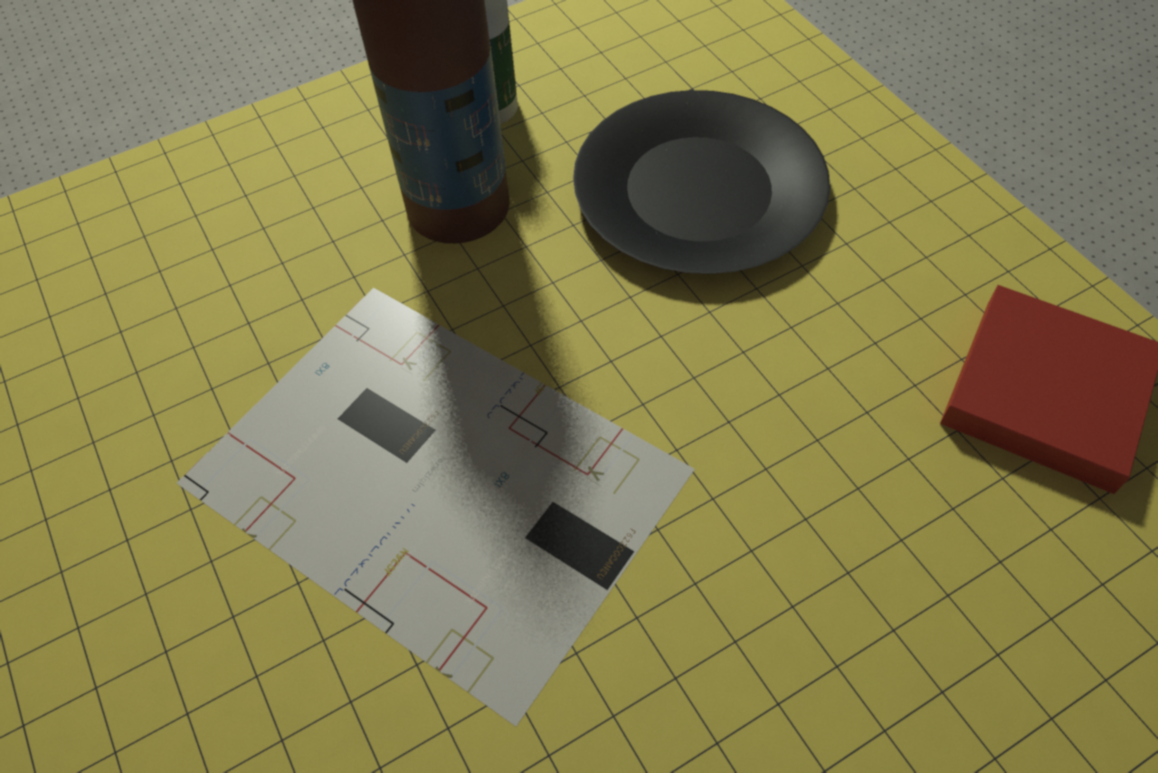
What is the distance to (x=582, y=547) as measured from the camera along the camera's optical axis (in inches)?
25.21

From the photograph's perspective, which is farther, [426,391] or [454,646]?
[426,391]

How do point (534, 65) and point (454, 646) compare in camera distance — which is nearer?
point (454, 646)

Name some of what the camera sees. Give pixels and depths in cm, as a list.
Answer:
- plate (701, 181): 81.7 cm
- box (1056, 388): 66.9 cm

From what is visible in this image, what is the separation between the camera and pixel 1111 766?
556 millimetres

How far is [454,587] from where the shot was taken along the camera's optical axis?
0.627m

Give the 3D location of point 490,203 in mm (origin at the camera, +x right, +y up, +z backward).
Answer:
(-71, 147, -773)

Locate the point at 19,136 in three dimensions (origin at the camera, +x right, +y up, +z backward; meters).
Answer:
(-1.125, 0.503, -1.933)

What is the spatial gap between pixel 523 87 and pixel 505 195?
0.525 ft

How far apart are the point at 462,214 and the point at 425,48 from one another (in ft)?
0.516

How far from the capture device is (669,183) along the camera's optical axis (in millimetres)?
817

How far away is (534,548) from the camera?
64.1cm

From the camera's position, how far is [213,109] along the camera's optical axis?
196.2 cm

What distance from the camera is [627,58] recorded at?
36.01 inches

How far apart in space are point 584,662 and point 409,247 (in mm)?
373

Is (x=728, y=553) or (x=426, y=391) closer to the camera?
(x=728, y=553)

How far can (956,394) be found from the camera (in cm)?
66.9

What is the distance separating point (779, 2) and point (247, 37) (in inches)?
59.23
